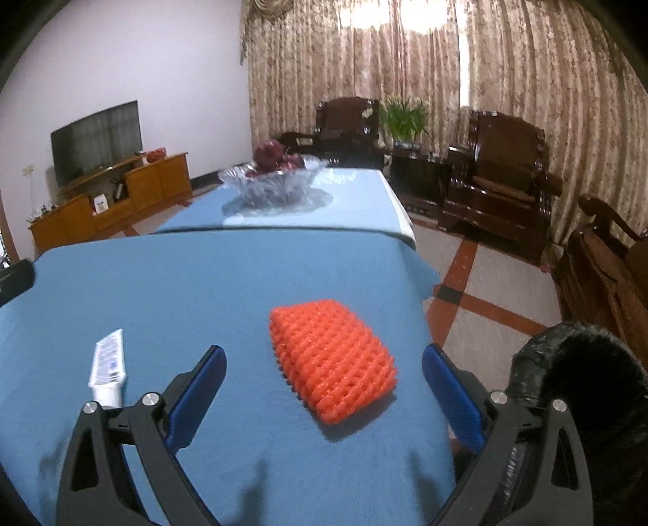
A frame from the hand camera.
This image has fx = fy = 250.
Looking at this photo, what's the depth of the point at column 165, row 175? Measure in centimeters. I'd say 228.4 cm.
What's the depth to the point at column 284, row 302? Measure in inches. About 10.9 in.
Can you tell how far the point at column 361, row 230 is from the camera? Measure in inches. That's 17.2 in.
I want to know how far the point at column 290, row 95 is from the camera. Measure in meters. About 2.665 m.
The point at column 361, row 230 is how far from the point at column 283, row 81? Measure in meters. 3.402 m or so.
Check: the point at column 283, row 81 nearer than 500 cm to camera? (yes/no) Yes
